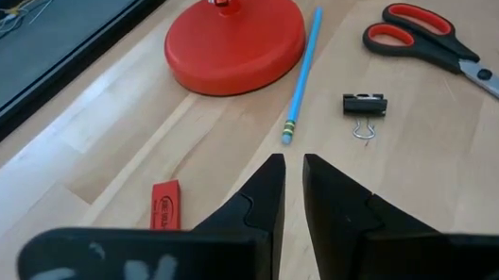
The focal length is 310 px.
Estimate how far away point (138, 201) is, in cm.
22.9
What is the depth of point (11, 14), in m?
2.44
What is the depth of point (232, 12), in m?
0.31
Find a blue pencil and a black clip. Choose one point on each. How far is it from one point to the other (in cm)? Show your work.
Blue pencil: at (301, 75), depth ≈ 27.9 cm
Black clip: at (365, 106), depth ≈ 24.1 cm
Offset in the image plane ≈ 5.4 cm
Depth offset = 27.9 − 24.1 = 3.8 cm
Total distance = √(offset in the image plane² + depth offset²) = √(5.4² + 3.8²) = 6.6 cm
